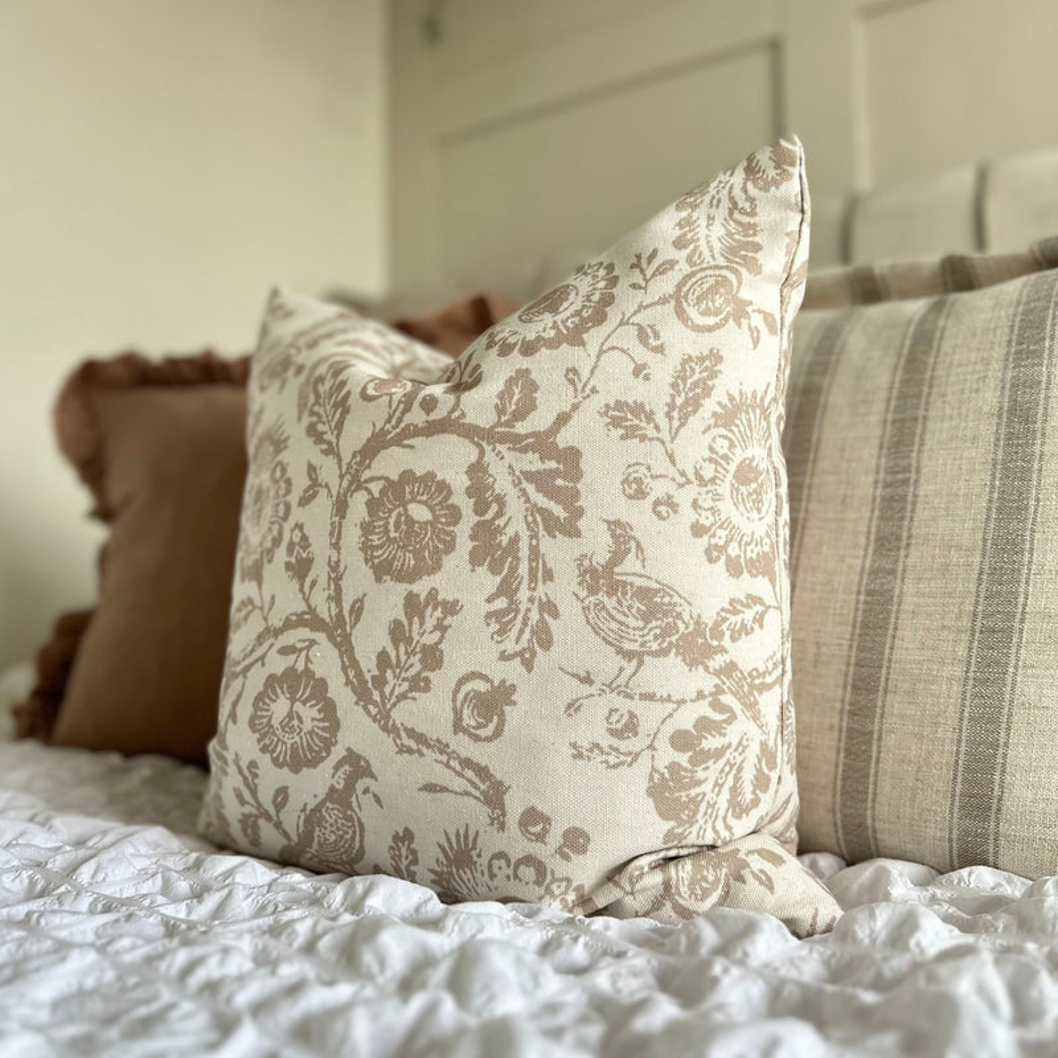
| the linen textured pillow near (534, 586) camera range | 93 cm |
| farther one between the point at (484, 483) and the point at (176, 757) | the point at (176, 757) |
| the rust brown pillow near (163, 546) distance to camera | 137 cm |
| the point at (885, 151) camera range | 185 cm |
| estimated depth of the point at (1011, 804) | 96 cm |
| 3D distance between the rust brown pillow near (163, 546) and the linen textured pillow near (534, 586) | 54 cm |
